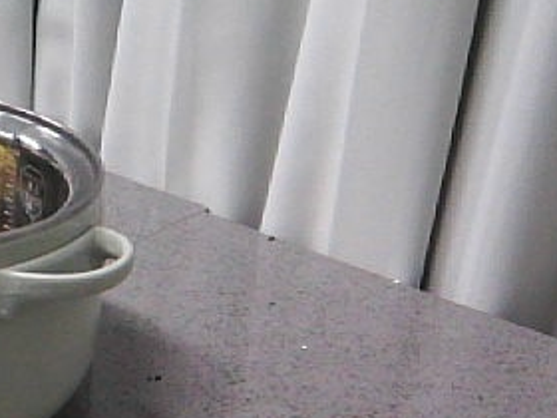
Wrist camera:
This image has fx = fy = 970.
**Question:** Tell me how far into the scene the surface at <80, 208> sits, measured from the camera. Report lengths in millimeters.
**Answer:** About 486 millimeters.

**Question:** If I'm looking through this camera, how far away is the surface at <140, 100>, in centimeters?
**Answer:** The surface at <140, 100> sits about 87.3 centimeters away.

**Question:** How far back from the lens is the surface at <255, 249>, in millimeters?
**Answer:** 801 millimeters or so.

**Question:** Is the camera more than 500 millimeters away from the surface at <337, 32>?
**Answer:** yes

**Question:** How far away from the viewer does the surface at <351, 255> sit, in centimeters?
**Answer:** 80.5 centimeters.

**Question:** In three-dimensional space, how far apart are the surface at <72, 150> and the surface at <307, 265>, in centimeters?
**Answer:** Roughly 27.5 centimeters.

